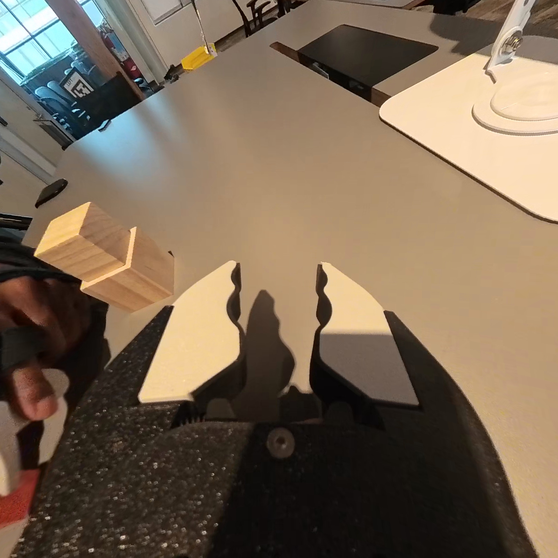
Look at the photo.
Which is further into the scene, the spot at x=390, y=250 or the spot at x=133, y=207?
The spot at x=133, y=207
How much extra depth does the spot at x=298, y=91 have over the spot at x=74, y=306? I need it in millimeters.
145mm
If you measured from the camera, would the spot at x=171, y=516 or the spot at x=274, y=220 be closer?
The spot at x=171, y=516
How far away from the viewer does the spot at x=346, y=177 sit? I need it in millimeters.
231mm
How far do you reckon the spot at x=298, y=91 is from the spot at x=274, y=220? I need it in millimeters.
259mm
